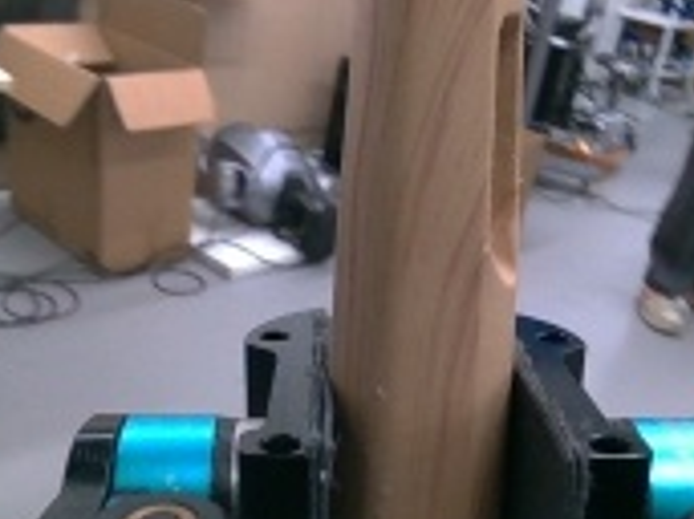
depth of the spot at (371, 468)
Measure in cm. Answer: 8.5
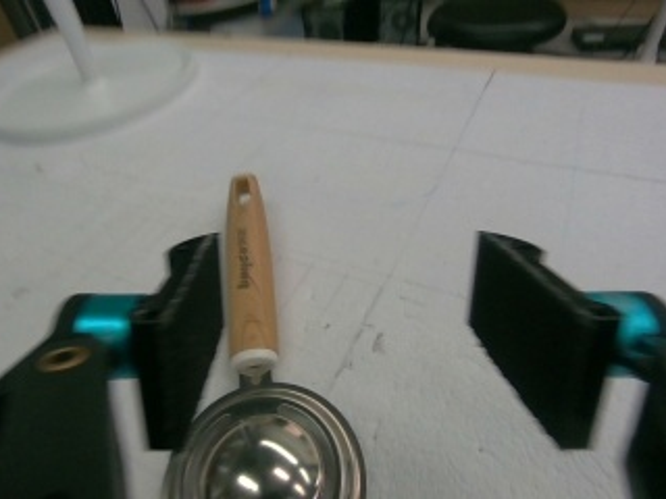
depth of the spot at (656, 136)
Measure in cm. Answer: 30.3
